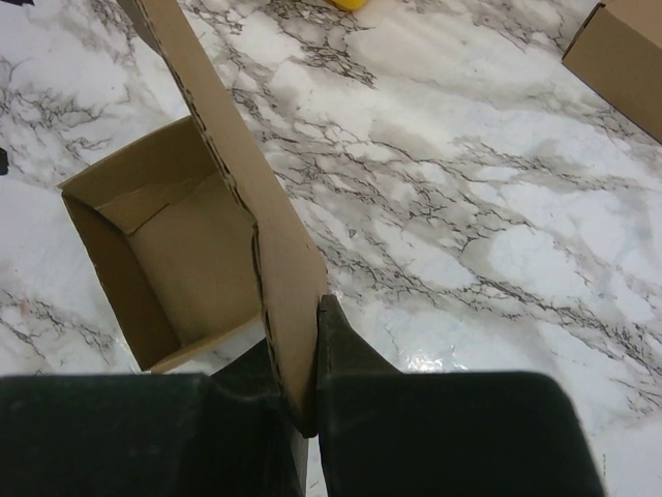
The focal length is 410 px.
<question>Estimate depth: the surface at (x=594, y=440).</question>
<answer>234 millimetres</answer>
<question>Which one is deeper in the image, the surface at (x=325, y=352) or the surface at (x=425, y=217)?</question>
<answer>The surface at (x=425, y=217)</answer>
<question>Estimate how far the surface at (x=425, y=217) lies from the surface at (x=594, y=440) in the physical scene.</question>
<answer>166 millimetres</answer>
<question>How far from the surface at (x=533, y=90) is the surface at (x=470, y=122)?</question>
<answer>56 millimetres</answer>
